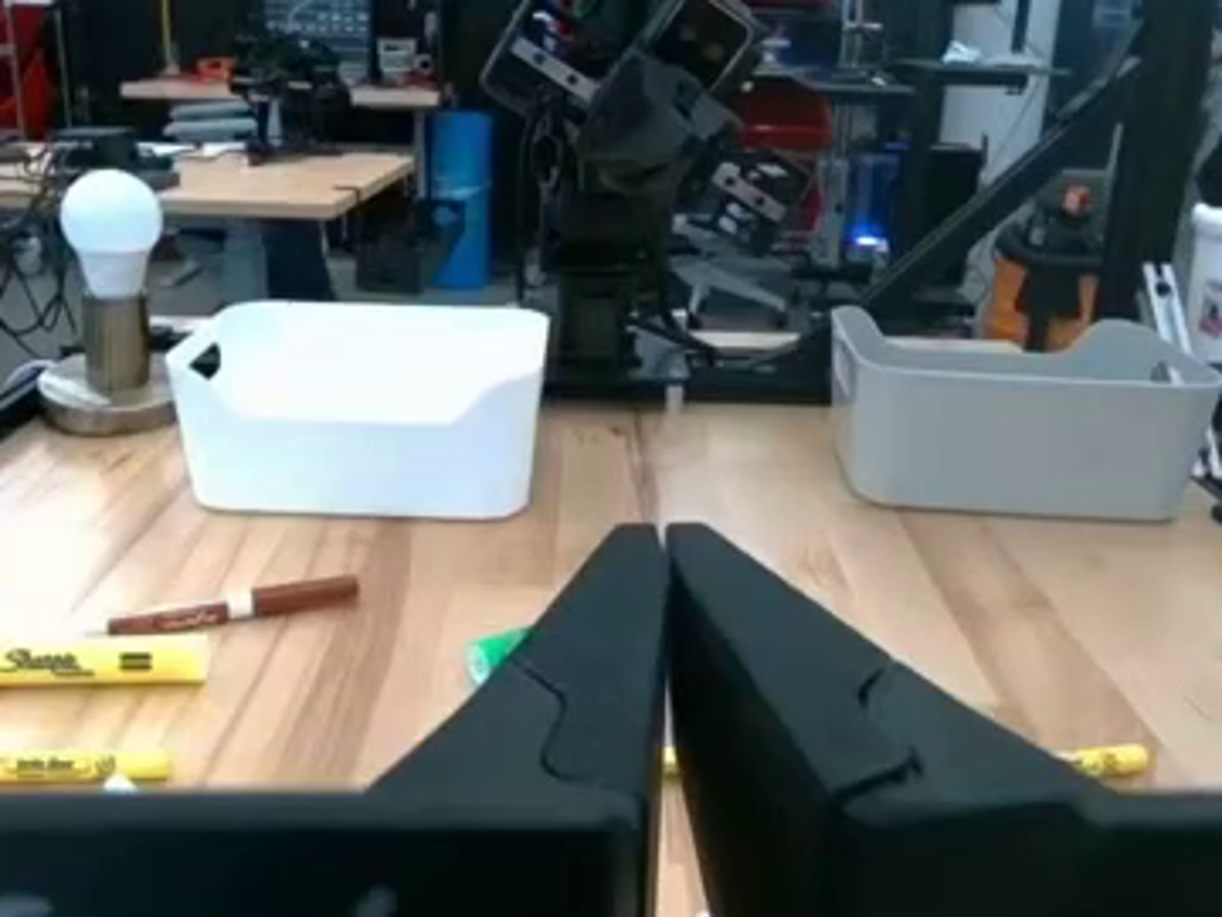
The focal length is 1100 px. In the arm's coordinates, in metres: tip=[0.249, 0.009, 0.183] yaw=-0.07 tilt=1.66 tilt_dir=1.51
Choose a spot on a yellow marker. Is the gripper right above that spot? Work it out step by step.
Yellow marker: at (157, 657)
Where the gripper would land: below the picture
Error right in the picture: about -0.169 m
Error up in the picture: about 0.290 m
Picture right, in the arm's axes = (cos(yaw), sin(yaw)) = (cos(-0.07), sin(-0.07)) = (0.998, -0.070)
Picture up, in the arm's axes = (-sin(yaw), cos(yaw)) = (0.070, 0.998)
Move = error right * picture right + error up * picture up = -0.169 * (0.998, -0.070) + 0.290 * (0.070, 0.998) = (-0.148, 0.301) m
Target = tip + move = (0.249, 0.009) + (-0.148, 0.301) = (0.101, 0.310) m
Distance to move = sqrt((-0.148)^2 + 0.301^2) = 0.335 m
Lined up (within 0.02 m)? 0.335 >= 0.02, so no
